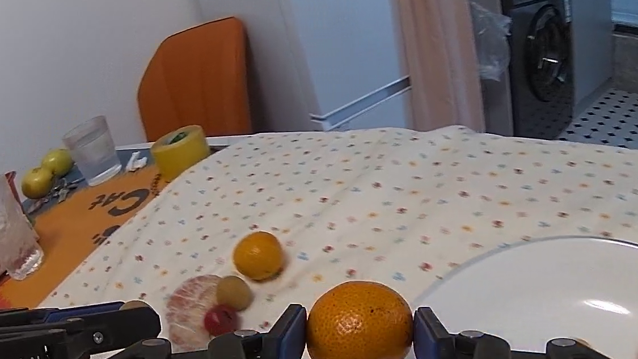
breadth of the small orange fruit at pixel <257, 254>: 39 millimetres
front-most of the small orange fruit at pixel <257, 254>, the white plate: the white plate
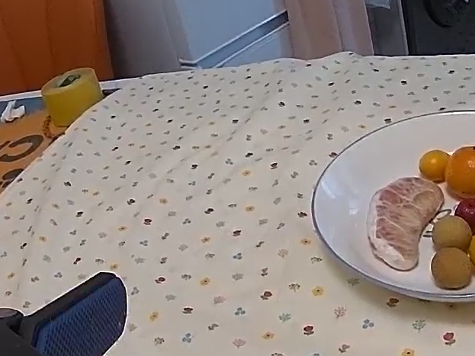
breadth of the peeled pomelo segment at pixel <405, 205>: 41 millimetres
